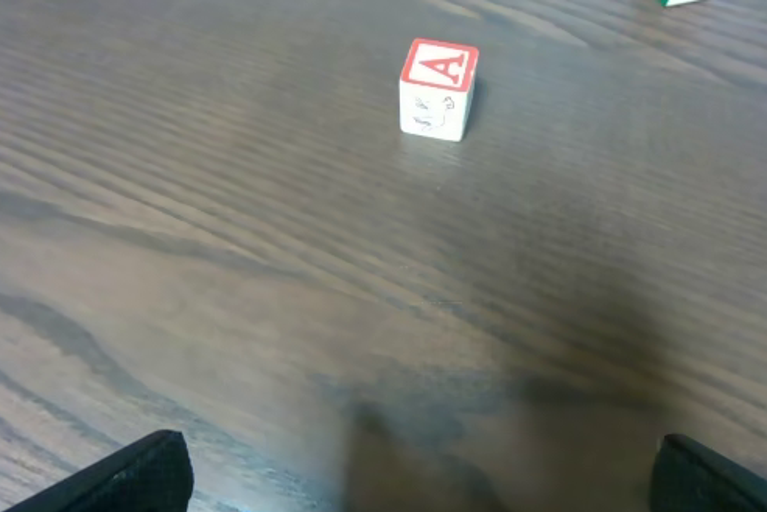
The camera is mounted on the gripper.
**Question:** Aligning with the block @ x=441, y=63. Lateral correction? Vertical correction? [centimetres] Format: JSON Positive means left and down.
**Answer:** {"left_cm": -1.1, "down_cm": -6.1}

**Question:** Distance the end effector must still advance to draw even with the block @ x=441, y=63? [centimetres] Format: JSON
**Answer:** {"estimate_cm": 17.1}

